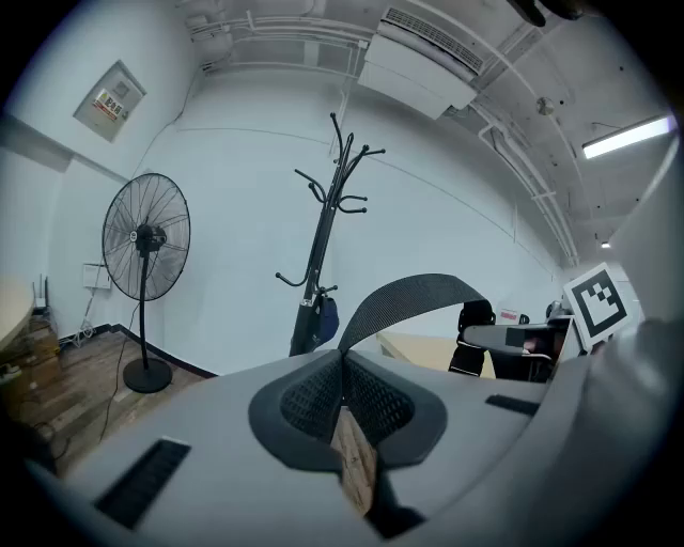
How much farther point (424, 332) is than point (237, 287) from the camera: 31.9 cm.
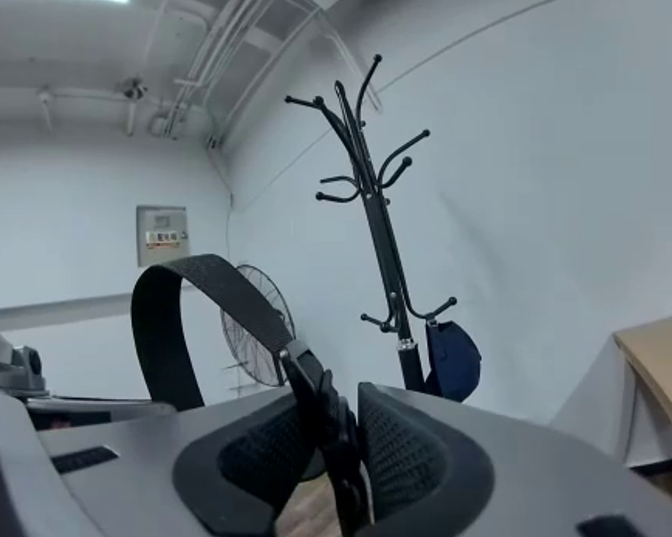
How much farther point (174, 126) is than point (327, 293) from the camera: 39.7 cm.
